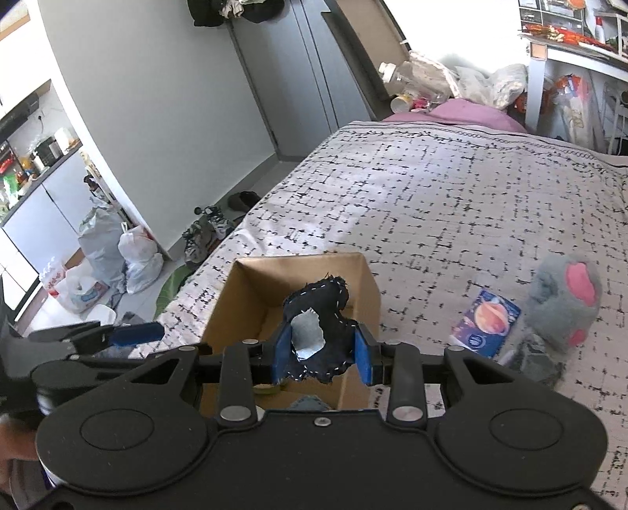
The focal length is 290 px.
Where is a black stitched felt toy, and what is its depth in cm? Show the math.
Position in the image: (324, 298)
Endpoints: (317, 281), (324, 382)
Apparent size = sqrt((324 - 317)^2 + (382 - 281)^2) = 101 px
Physical size: about 5.1 cm
Depth = focal length * physical size / apparent size = 290 * 5.1 / 101 = 14.6 cm
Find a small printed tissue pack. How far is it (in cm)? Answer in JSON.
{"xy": [482, 330], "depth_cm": 25.3}
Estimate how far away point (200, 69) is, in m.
1.156
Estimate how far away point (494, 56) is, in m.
0.724
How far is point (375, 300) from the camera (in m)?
0.300
